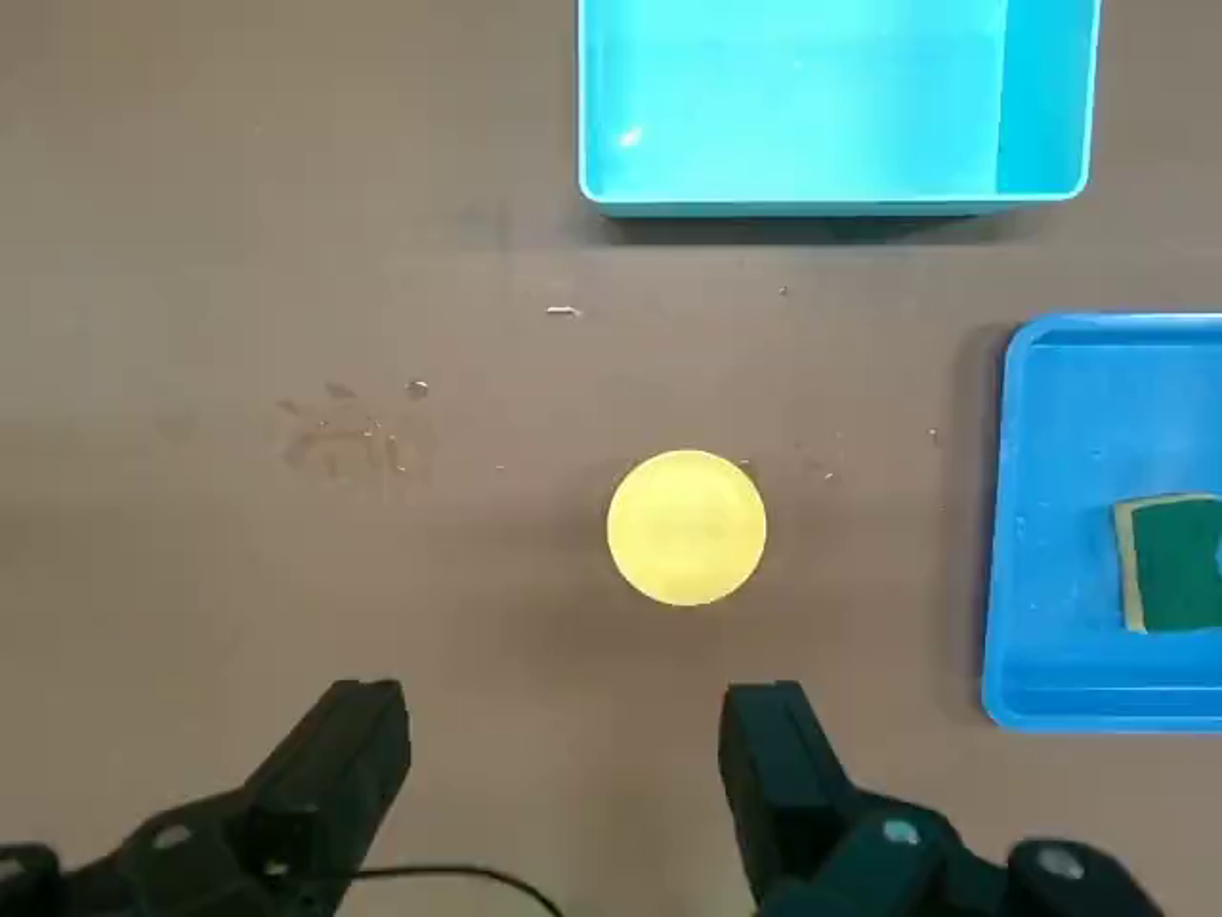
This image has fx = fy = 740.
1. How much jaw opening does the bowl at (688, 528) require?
Around 12.0cm across.
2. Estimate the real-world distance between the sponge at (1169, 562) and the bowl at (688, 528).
Roughly 37.4cm.
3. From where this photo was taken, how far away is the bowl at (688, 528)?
It's 56.0cm away.
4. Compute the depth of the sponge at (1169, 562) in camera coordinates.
It's 56.5cm away.
